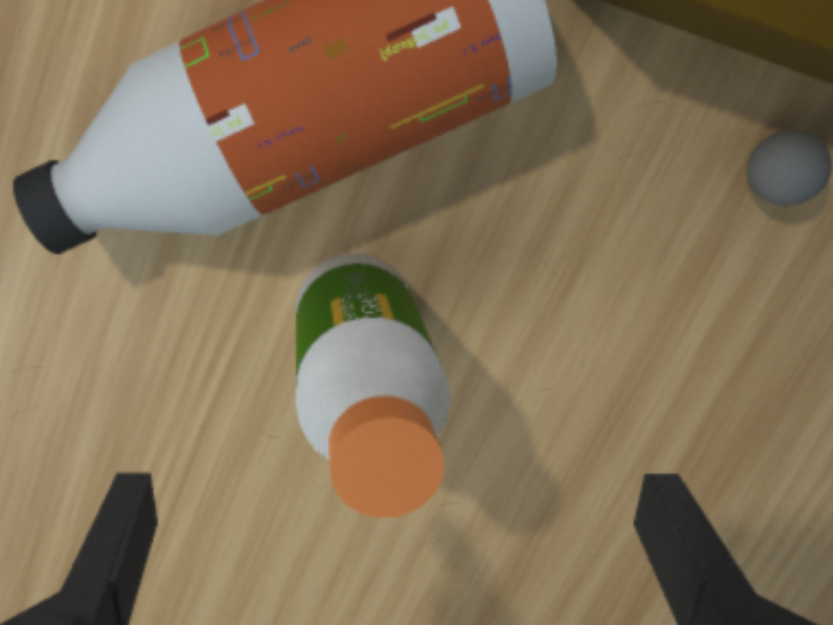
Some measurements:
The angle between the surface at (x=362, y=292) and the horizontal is 90 degrees.
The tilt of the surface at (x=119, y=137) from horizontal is 41 degrees.
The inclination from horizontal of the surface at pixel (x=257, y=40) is 43 degrees.
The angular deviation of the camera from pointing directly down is 22 degrees.
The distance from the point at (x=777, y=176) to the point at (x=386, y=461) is 0.19m.
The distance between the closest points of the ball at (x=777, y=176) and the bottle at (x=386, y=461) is 0.14m.
